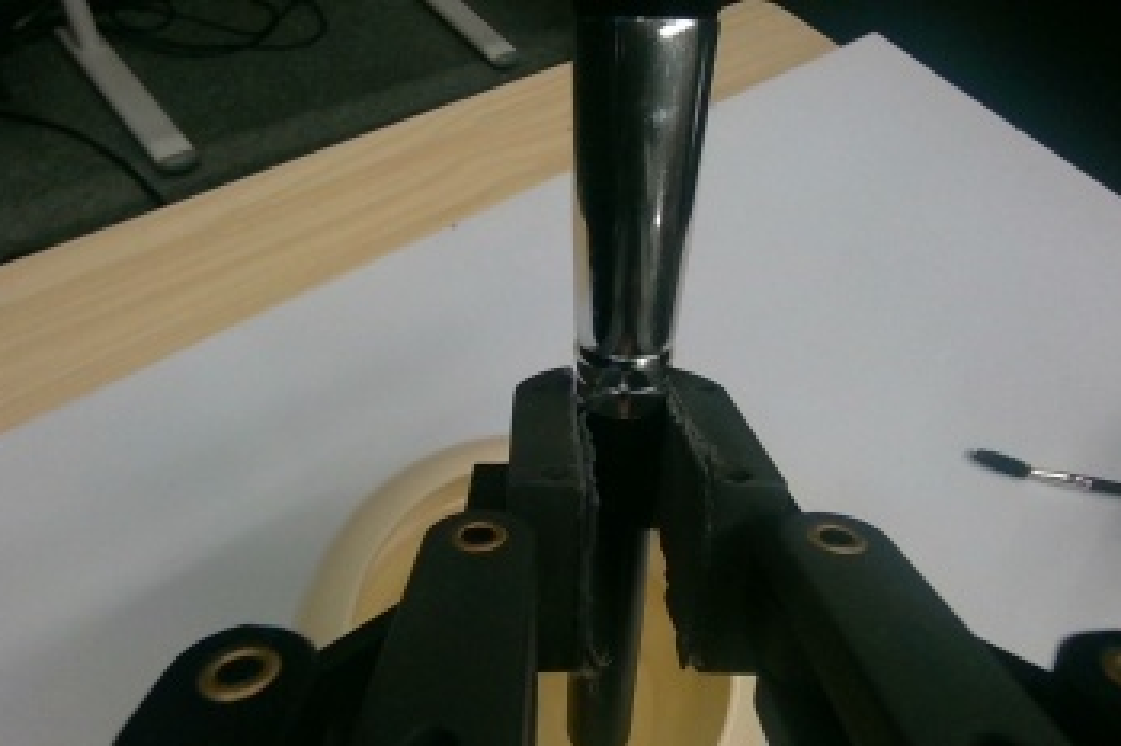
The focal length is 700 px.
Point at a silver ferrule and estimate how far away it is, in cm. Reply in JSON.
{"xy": [642, 56], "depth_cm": 7.2}
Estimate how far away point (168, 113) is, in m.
1.23
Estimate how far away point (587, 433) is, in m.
0.09
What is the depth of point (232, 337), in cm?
27.8
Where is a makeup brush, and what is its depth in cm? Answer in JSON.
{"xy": [1010, 465], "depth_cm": 31.1}
